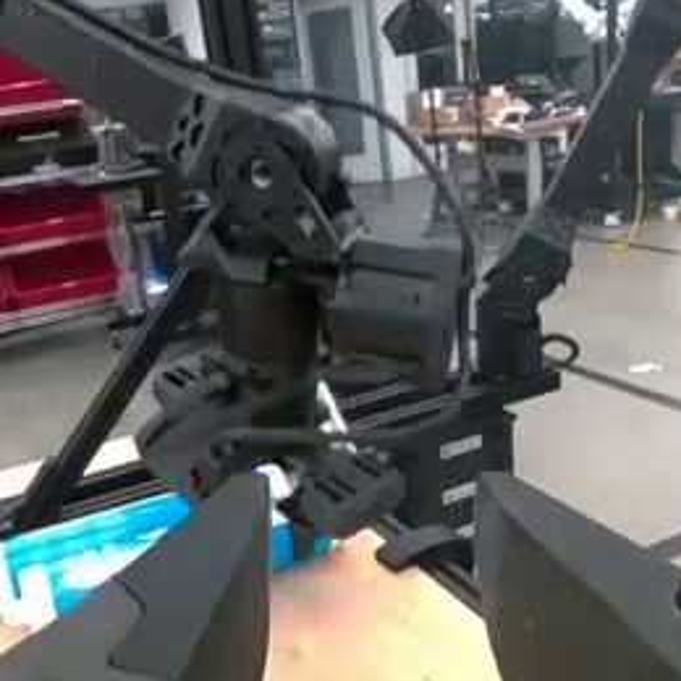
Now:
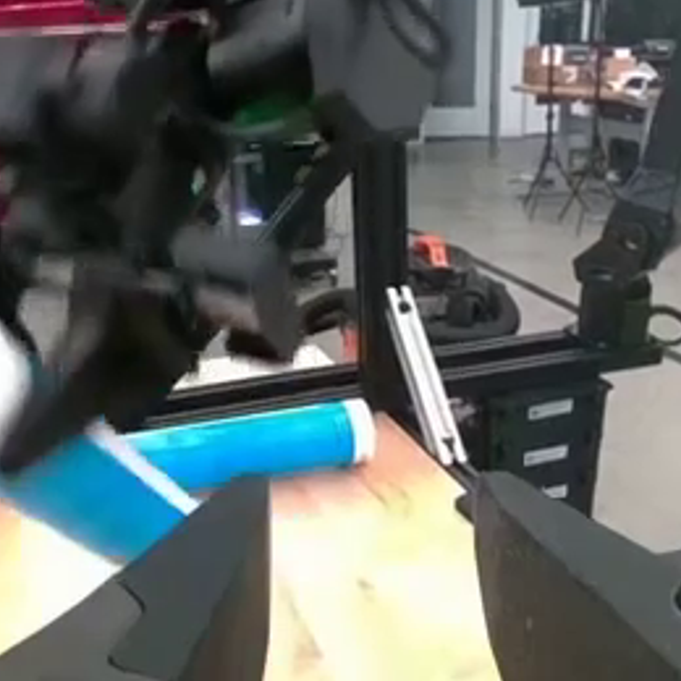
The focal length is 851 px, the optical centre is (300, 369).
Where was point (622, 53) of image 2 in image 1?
[497, 91]
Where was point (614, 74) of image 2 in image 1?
[492, 111]
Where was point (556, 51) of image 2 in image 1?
[436, 94]
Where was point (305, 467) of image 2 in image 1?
hidden
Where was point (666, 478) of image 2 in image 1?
[590, 492]
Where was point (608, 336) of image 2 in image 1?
[507, 368]
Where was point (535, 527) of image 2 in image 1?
on the gripper
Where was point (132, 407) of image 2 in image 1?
moved
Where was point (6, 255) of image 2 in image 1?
moved
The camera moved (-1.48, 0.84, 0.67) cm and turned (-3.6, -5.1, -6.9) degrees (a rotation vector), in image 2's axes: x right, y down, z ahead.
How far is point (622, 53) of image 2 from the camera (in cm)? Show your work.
Match in image 1: (497, 91)
Lens distortion: small
With the camera's turn undone = (497, 91) rotated by (3.6, 5.1, 6.9) degrees = (621, 54)
Parallax in x = 621 - 622 = -1 px, too small to triangulate
Estimated depth ≈ 482.4 cm
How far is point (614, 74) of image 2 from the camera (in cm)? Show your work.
Match in image 1: (492, 111)
Lens distortion: small
With the camera's turn undone = (492, 111) rotated by (3.6, 5.1, 6.9) degrees = (613, 75)
Parallax in x = 613 - 614 = -1 px, too small to triangulate
Estimated depth ≈ 484.9 cm
